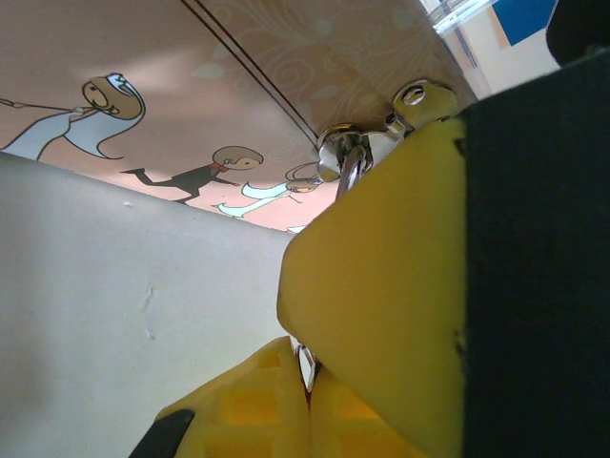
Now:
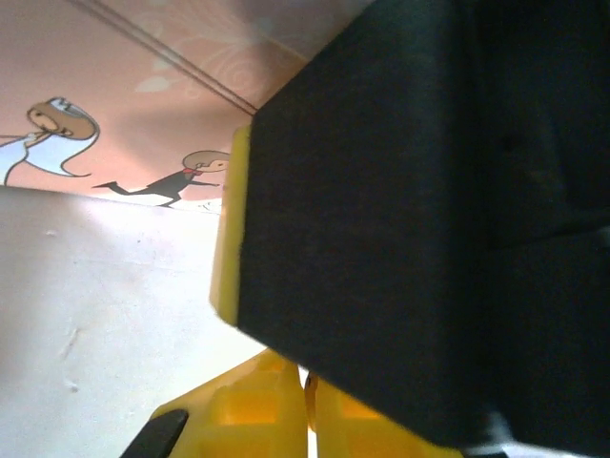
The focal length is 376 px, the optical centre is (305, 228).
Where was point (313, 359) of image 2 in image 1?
on the gripper
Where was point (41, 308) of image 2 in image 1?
[124, 267]
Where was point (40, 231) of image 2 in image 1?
[119, 201]
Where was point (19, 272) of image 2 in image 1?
[106, 234]
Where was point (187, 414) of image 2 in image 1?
on the gripper
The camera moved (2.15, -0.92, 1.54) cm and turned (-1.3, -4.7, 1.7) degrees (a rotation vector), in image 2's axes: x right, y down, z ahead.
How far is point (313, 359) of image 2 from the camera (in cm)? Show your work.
Match in image 1: it moves with the camera, so can't triangulate
Depth by eye ≈ 4.3 cm
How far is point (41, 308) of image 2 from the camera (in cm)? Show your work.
Match in image 1: (124, 267)
Lens distortion: small
With the camera's turn undone = (124, 267) rotated by (1.3, 4.7, -1.7) degrees = (162, 262)
Shift in x = 162 - 41 = 121 px
Pixels from centre = 162 - 305 = -143 px
Depth = (focal length × move right - pixels from centre × move ahead) / shift = (376 × 2.15 - (-143) × 1.54) / 121 = (808.4 - (-220.22)) / 121 = 1028.62 / 121 = 8.5 cm
